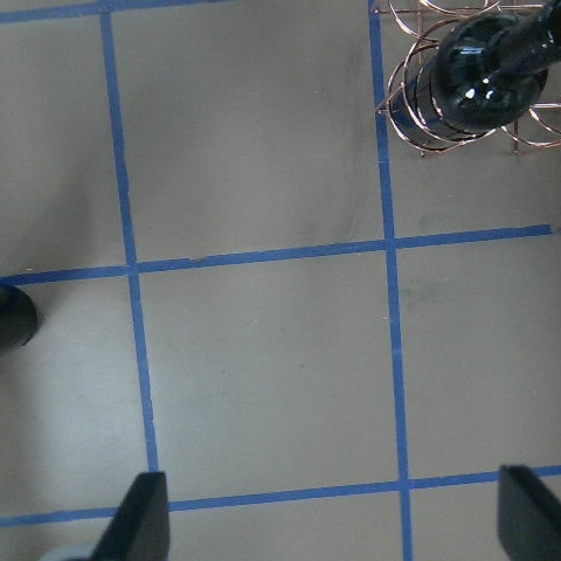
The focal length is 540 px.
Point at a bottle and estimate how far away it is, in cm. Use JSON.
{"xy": [485, 76], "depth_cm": 31.9}
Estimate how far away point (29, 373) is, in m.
0.517
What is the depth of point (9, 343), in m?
0.460
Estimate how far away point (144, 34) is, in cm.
48.6
